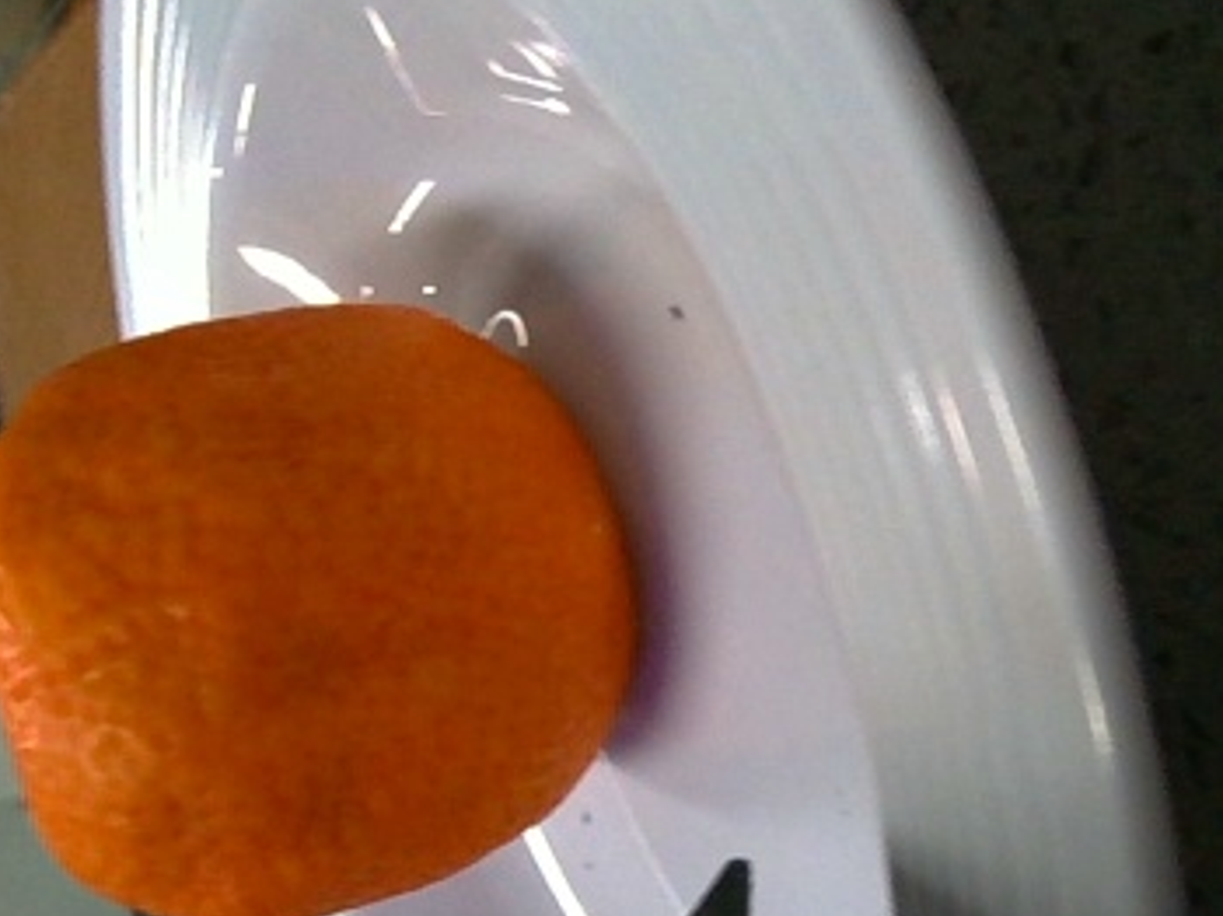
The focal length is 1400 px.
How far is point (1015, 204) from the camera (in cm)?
10.7
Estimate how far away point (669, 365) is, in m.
0.136
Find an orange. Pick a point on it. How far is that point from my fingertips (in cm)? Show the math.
Where the fingertips would meet: at (876, 900), depth ≈ 10.0 cm
Orange: at (295, 578), depth ≈ 12.7 cm
Ahead = object depth - fingertip depth = 12.7 - 10.0 = 2.7 cm
Right of the fingertips ≈ -5.1 cm
Down from the fingertips ≈ -2.3 cm
Straight-line distance = √(ahead² + right² + down²) = √(2.7² + (-5.1)² + (-2.3)²) = 6.2 cm
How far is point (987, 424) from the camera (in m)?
0.066
